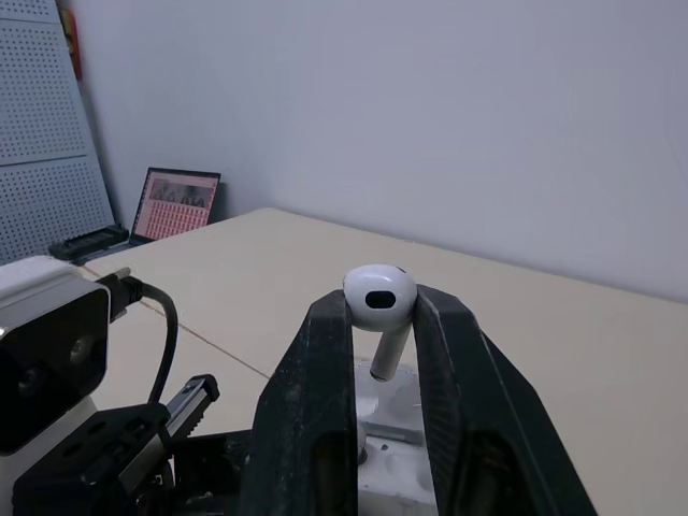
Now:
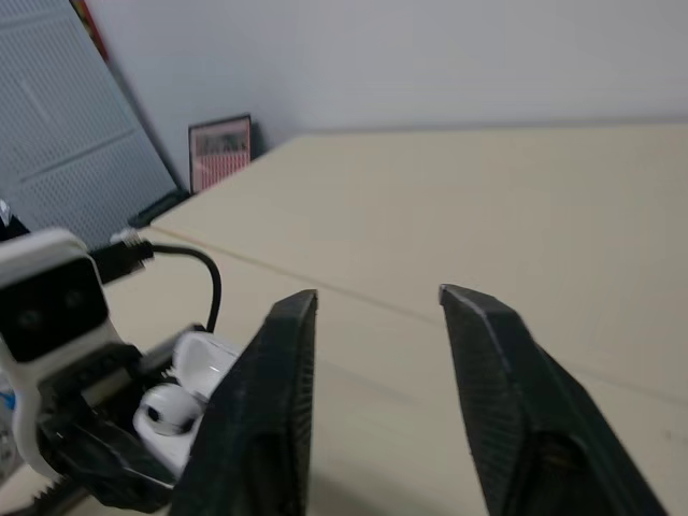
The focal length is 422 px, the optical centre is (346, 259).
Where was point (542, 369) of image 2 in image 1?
on the gripper
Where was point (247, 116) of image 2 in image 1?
[217, 175]
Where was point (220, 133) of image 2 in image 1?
[183, 184]
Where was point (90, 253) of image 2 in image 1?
moved
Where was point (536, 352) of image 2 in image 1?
on the gripper
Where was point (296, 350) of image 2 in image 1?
on the gripper
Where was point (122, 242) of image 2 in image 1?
moved
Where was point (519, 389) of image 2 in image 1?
on the gripper
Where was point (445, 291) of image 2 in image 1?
on the gripper
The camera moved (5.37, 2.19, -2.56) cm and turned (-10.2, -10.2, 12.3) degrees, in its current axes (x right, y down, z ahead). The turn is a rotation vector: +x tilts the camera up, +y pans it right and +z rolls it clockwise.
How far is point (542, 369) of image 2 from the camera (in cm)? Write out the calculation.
Same point in image 1: it moves with the camera, so can't triangulate
Estimated depth ≈ 6.5 cm
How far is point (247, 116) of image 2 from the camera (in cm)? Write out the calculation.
Same point in image 1: (217, 175)
Lens distortion: small
With the camera's turn undone = (217, 175) rotated by (10.2, 10.2, -12.3) degrees = (268, 121)
Shift in x = 268 - 247 = 21 px
Pixels from centre = 268 - 346 = -78 px
Depth = (focal length * move right - pixels from centre * move ahead) / shift = (422 * 5.37 - (-78) * (-2.56)) / 21 = (2266.14 - 199.68) / 21 = 2066.46 / 21 = 98.4 cm
